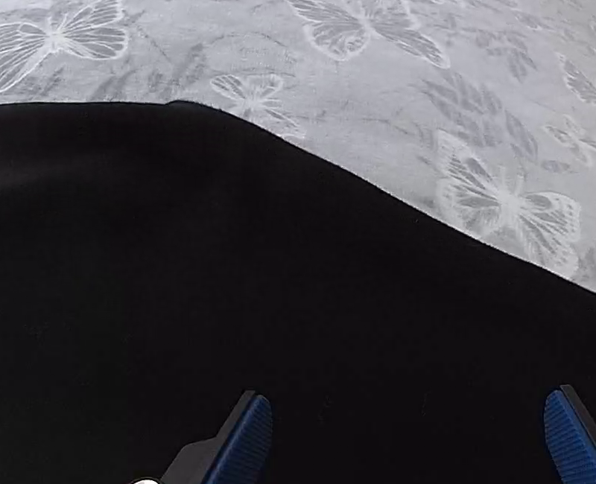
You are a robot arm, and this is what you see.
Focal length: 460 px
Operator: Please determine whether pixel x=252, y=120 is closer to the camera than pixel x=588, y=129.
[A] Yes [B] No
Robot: [A]
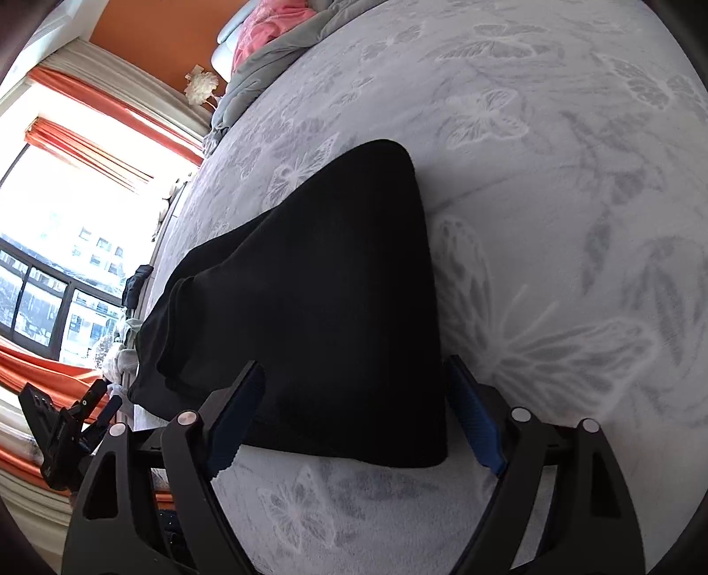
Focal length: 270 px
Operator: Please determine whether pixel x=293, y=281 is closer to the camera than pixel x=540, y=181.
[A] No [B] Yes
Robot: [A]
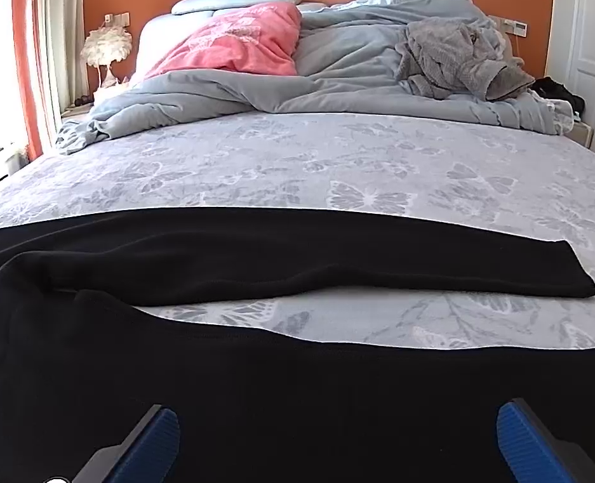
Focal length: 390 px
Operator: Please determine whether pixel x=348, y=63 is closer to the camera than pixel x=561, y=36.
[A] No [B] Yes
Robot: [B]
